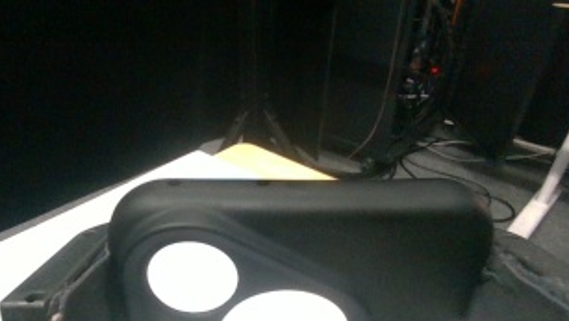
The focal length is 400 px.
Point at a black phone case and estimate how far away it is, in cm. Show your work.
Pixel: (379, 245)
Edges: (125, 312), (462, 312)
Size in the image = 462 - 125 = 337 px
Physical size: about 7.1 cm
Distance from the camera = focal length * physical size / size in the image = 400 * 7.1 / 337 = 8.4 cm
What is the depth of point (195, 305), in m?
0.082
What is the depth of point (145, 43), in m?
1.277
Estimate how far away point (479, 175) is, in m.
1.733
